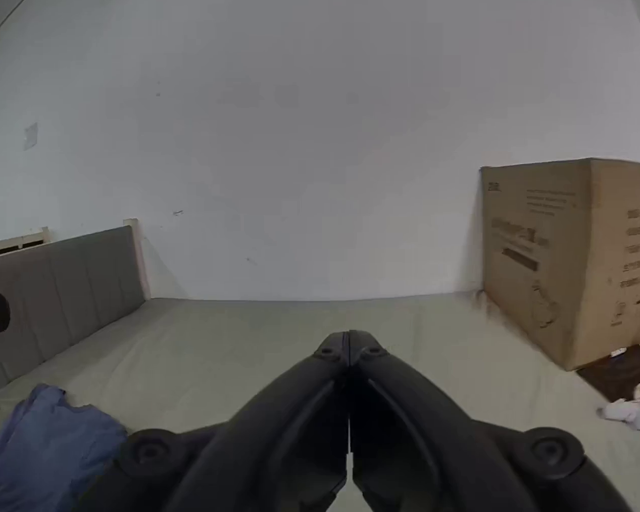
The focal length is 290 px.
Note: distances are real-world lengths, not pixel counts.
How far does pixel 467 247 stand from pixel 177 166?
125.2 centimetres

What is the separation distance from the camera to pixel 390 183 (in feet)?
3.314

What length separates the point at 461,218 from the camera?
39.62 inches

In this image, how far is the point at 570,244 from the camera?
47.8cm

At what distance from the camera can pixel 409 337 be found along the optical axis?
0.799m

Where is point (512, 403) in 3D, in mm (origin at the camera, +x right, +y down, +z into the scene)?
(380, 319, 453)

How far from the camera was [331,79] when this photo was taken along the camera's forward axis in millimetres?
935

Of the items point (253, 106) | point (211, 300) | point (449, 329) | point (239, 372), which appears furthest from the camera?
point (211, 300)

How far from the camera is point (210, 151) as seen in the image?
42.15 inches

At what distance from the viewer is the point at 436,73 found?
871 millimetres

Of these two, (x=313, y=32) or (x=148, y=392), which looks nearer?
(x=148, y=392)

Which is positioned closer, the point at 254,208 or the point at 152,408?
the point at 152,408

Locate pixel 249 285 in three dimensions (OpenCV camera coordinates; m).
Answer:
(-0.295, 0.128, 1.190)

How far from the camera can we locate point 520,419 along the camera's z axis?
407mm

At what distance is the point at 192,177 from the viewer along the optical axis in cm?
110.9

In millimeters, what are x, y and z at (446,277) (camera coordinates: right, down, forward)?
(499, 95, 1069)

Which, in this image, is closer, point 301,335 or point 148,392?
point 148,392

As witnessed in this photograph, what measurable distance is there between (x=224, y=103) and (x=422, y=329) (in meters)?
1.111

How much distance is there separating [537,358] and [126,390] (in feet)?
3.412

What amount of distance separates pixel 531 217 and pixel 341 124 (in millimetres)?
724

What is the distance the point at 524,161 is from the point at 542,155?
0.097m

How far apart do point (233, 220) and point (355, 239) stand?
1.622 ft

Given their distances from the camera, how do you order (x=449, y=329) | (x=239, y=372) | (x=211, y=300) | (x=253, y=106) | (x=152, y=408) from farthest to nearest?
(x=211, y=300) → (x=253, y=106) → (x=449, y=329) → (x=239, y=372) → (x=152, y=408)
